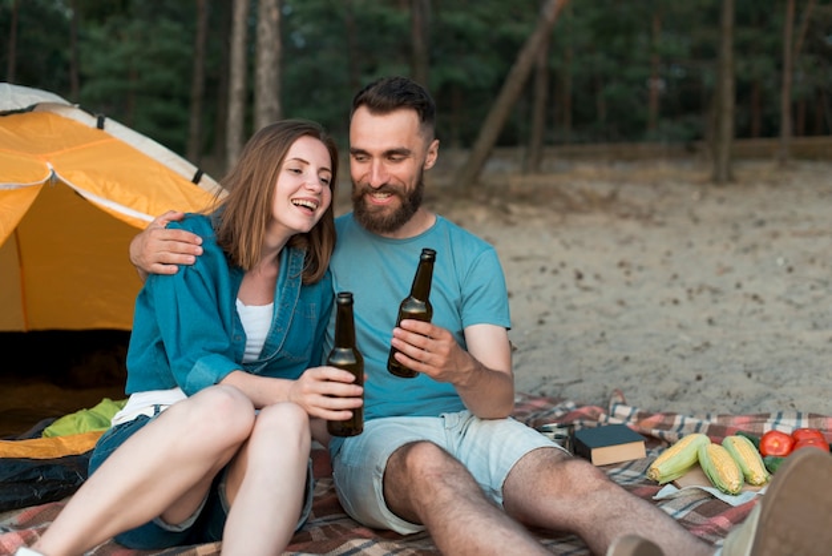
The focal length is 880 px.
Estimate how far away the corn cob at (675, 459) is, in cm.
306.6
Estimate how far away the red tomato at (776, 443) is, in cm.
316.4
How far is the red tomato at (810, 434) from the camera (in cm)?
316.4
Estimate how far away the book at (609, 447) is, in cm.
327.9
